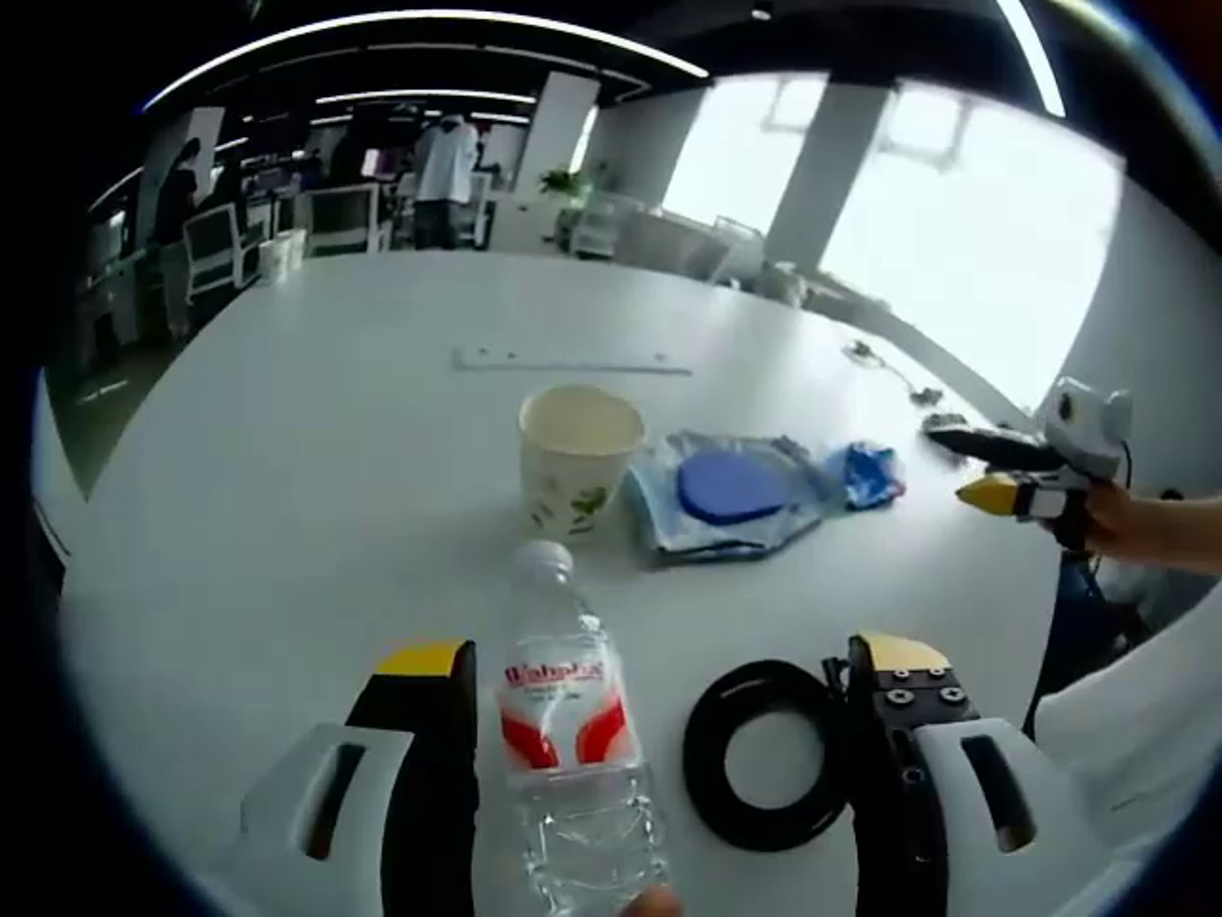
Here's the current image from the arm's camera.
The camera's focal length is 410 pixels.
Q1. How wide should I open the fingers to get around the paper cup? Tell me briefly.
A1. The span of the paper cup from edge to edge is 58 millimeters.

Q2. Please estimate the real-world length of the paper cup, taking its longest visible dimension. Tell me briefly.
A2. End to end, the paper cup spans about 89 millimeters.

